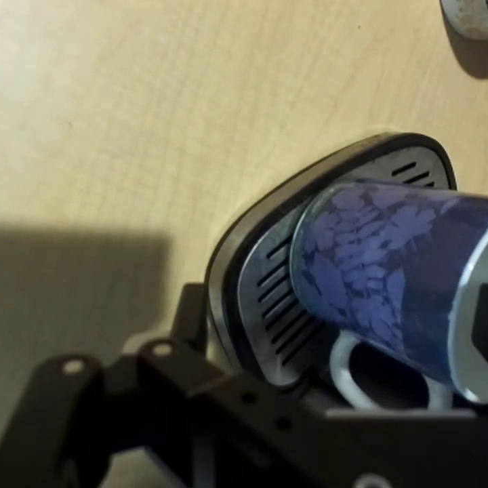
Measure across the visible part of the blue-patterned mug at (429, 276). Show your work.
Actual size ≈ 6.9 cm
Opposite edges: (418, 370), (440, 189)
Size in pixels = sqrt((440 - 418)^2 + (370 - 189)^2) = 182 px
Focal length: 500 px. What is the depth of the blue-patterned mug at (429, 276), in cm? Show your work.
Distance = focal length * actual size / size in pixels = 500 * 6.9 / 182 = 19.0 cm
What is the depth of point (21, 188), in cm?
18.8
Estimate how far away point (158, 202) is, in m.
0.219
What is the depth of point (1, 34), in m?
0.174
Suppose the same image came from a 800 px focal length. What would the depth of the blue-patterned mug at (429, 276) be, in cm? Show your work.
Distance = focal length * actual size / size in pixels = 800 * 6.9 / 182 = 30.3 cm
